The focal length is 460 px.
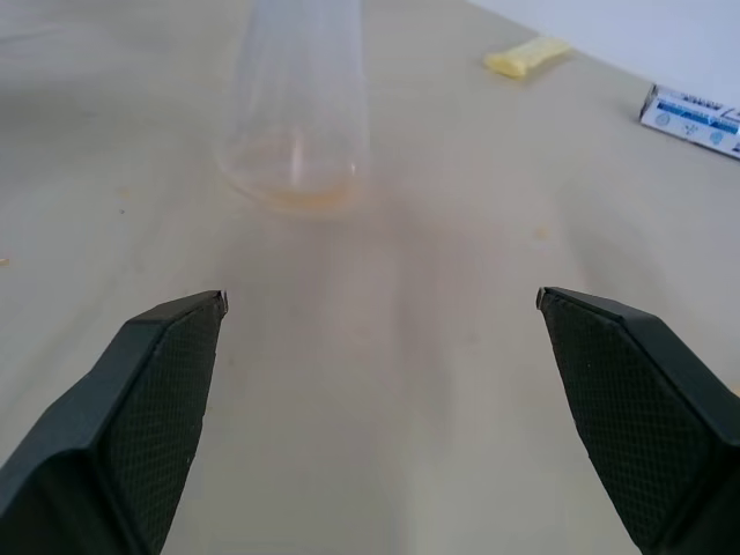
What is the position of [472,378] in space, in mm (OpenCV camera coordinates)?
(42, 39, 175)

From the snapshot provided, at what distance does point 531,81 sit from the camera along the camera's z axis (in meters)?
0.499

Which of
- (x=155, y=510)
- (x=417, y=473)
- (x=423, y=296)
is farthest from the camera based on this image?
(x=423, y=296)

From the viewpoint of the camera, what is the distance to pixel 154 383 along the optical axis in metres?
0.066

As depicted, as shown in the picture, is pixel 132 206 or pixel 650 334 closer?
pixel 650 334

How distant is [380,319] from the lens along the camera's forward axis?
19.0 centimetres

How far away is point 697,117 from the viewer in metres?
0.447

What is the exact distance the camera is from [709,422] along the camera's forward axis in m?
0.057

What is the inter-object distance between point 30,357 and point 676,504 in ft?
0.582

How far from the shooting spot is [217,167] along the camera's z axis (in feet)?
0.835

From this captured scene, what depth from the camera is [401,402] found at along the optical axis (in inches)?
6.38

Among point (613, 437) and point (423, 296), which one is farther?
point (423, 296)

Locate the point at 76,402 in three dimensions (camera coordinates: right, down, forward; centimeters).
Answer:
(-3.8, 1.7, 5.9)

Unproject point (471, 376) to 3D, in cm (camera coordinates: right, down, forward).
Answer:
(4.1, 3.9, 17.6)

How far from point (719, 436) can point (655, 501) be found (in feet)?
0.051

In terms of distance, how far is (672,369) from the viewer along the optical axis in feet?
0.212

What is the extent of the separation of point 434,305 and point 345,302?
4.0 centimetres

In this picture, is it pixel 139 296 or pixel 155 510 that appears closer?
pixel 155 510

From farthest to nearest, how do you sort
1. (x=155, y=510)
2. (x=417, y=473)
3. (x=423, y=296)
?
(x=423, y=296) → (x=417, y=473) → (x=155, y=510)

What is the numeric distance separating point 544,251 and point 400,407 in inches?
5.52

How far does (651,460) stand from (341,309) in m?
0.136

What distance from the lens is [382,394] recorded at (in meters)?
0.163
